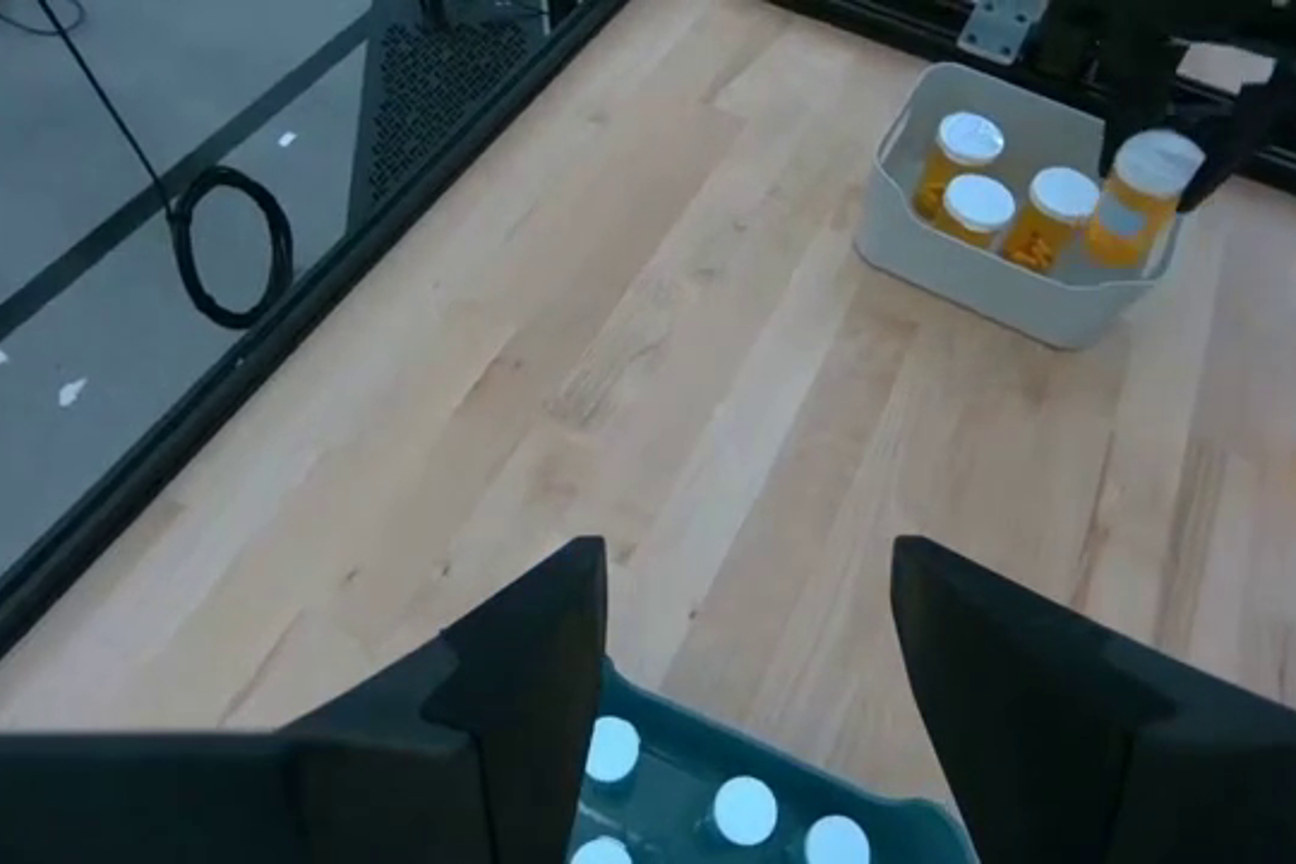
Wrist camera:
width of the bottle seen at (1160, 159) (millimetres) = 40
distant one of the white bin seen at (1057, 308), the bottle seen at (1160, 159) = white bin
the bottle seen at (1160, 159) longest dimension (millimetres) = 83
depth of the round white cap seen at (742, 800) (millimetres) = 325
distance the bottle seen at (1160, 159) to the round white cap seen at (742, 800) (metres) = 0.397
